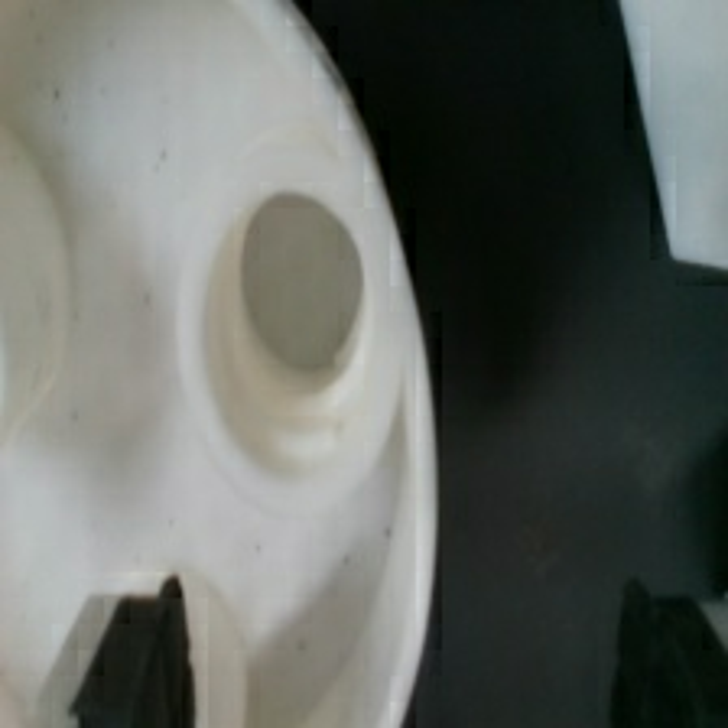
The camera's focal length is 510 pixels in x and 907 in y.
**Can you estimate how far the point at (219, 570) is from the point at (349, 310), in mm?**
39

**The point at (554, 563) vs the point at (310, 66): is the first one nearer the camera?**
no

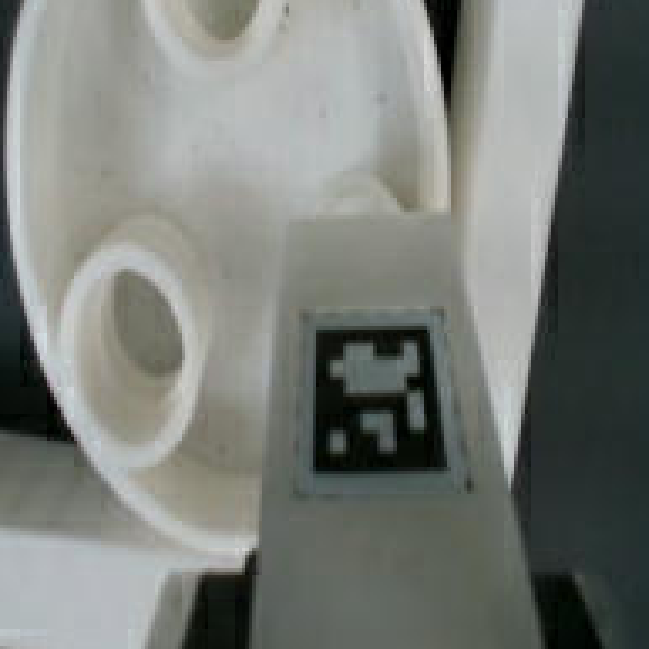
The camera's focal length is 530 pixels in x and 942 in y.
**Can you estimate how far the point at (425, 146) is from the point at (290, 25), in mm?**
40

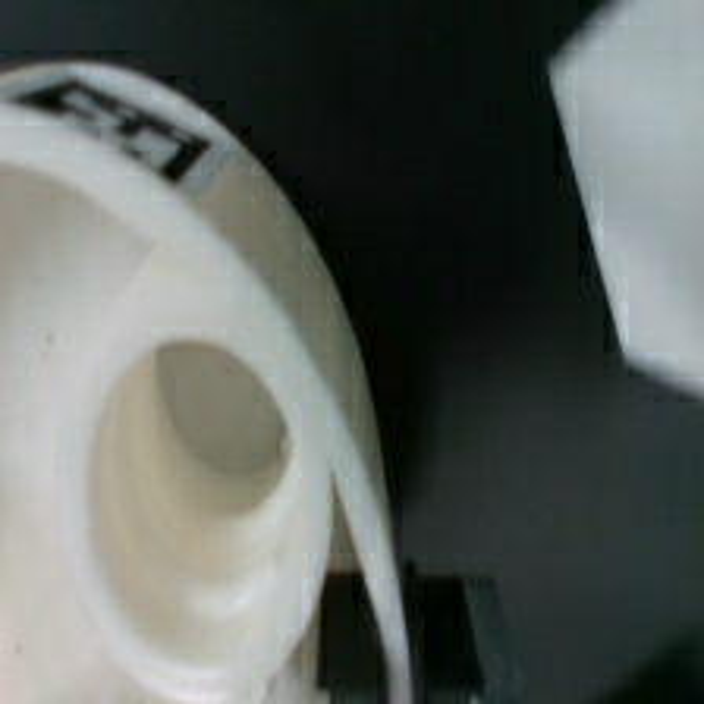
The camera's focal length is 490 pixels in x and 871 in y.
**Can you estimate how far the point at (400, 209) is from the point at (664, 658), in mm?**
82

